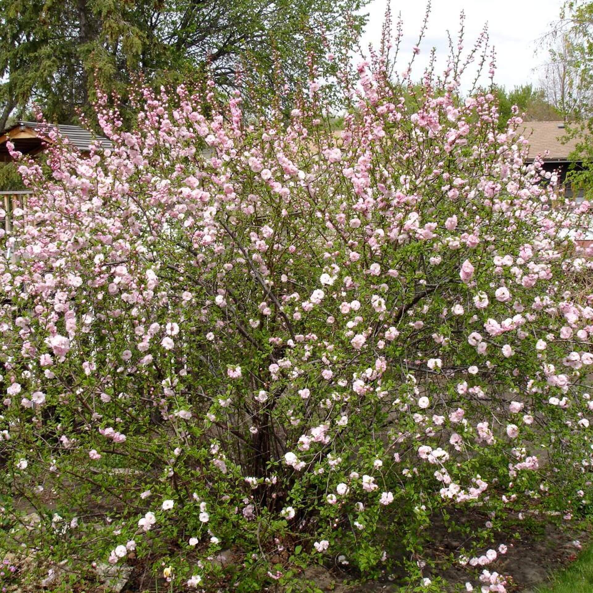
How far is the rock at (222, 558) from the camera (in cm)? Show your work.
Edge pixels: (213, 559), (233, 559)
True size ≈ 12.9 cm
Size in pixels = 233 - 213 = 20 px
Focal length ≈ 540 px
Depth = focal length * true size / size in pixels = 540 * 12.9 / 20 = 348.3 cm
